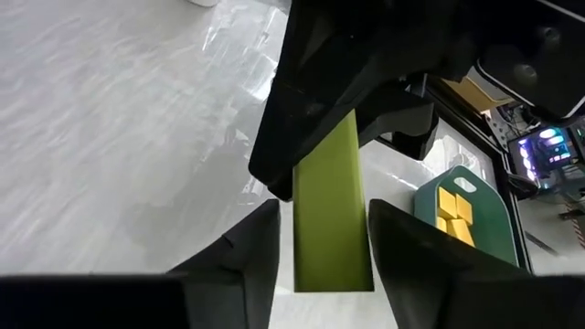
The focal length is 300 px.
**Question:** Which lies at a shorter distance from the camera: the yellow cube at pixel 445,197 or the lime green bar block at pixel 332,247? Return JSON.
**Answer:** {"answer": "lime green bar block"}

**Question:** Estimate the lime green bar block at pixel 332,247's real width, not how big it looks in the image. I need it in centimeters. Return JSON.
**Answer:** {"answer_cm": 2.3}

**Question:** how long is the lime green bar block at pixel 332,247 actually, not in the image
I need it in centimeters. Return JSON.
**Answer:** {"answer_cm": 4.8}

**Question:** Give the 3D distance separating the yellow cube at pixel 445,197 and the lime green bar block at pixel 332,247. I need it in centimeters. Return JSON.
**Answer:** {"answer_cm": 30.8}

